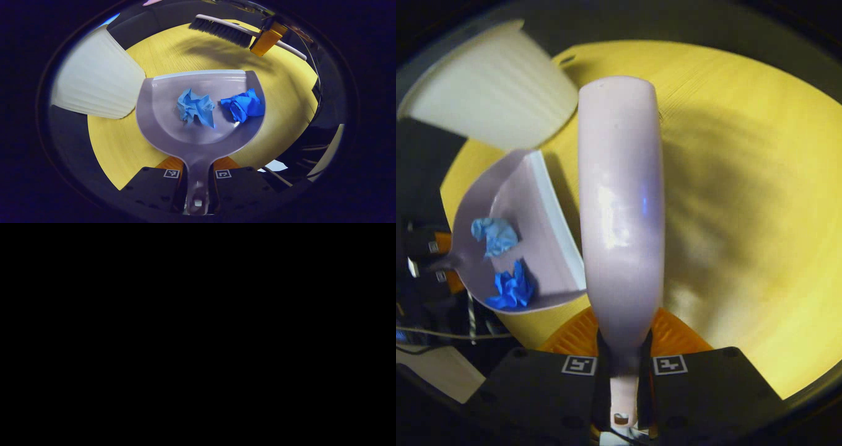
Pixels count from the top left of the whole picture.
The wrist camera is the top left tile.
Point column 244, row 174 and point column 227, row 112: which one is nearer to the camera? point column 244, row 174
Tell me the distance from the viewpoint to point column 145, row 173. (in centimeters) 6.6cm
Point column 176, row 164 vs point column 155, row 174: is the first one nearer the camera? no
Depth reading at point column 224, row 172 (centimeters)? 7.1cm
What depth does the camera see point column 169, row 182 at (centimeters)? 5.8cm
